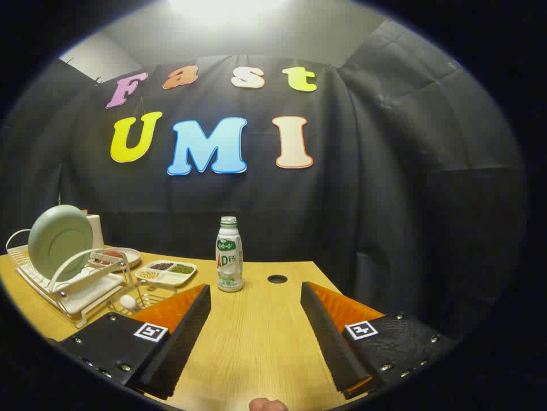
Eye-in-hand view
Please tell me the depth of the upright bottle @ (229,254) as seen from the camera. Report lengths in inches. Number only.
15.0
depth of the divided tray @ (166,272)
Report lengths in inches. Number only.
16.6
What depth would a depth sensor at the camera report for the surface at (381,212)? Report lengths in inches. Number only.
25.0
Which one is more in the foreground, the surface at (359,326) or the surface at (362,226)?
surface at (359,326)
Which has the lower depth value, the surface at (174,184) or the surface at (405,198)?
surface at (405,198)
Could you estimate how far the surface at (156,281) is from the camera? Report lengths in inches. Number only.
14.2
need distance the divided tray @ (166,272) to the upright bottle @ (229,254)
Report lengths in inches. Number only.
8.6
How far do you reckon the surface at (156,281) is from the surface at (381,212)? Report lengths in inches. Number only.
30.7
